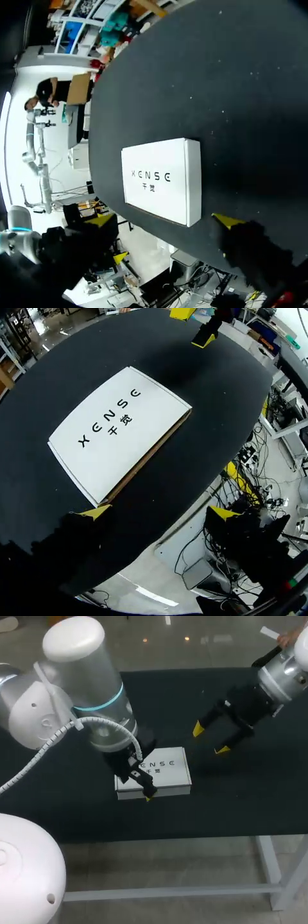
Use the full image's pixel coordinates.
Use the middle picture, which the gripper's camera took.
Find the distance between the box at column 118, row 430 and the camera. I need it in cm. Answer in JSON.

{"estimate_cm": 18}

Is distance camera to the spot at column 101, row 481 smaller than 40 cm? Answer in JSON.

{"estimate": true}

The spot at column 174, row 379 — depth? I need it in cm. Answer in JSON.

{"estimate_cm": 24}

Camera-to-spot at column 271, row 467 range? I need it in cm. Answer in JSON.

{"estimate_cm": 104}

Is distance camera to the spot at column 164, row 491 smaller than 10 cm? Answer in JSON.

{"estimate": false}

